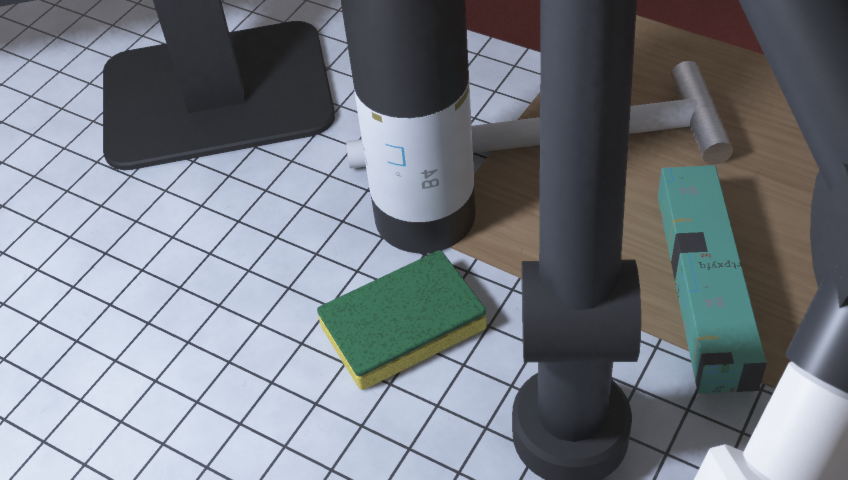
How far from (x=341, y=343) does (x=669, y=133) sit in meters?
0.371

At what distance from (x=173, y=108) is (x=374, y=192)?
26.9cm

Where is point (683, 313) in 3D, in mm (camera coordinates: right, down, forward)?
(202, 57, 841)

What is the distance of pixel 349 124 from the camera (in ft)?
3.354

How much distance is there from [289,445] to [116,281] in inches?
9.06

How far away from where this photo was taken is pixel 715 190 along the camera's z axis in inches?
34.76

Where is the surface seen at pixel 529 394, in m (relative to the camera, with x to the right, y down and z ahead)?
(0.076, 0.111, 0.774)

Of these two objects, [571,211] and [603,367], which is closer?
[571,211]

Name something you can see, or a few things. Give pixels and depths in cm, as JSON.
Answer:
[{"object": "monitor", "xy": [211, 88], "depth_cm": 101.6}, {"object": "sponge", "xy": [401, 319], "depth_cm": 83.7}]

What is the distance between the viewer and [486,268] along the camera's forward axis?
89.7 cm

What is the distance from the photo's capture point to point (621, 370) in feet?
2.700

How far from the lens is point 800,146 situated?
960 mm

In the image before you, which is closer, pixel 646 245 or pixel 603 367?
pixel 603 367

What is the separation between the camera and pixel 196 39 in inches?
38.27

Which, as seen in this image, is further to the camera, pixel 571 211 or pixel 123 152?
pixel 123 152

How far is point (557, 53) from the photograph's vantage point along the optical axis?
55.3 centimetres

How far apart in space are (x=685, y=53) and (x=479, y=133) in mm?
240

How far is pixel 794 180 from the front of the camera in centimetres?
93.4
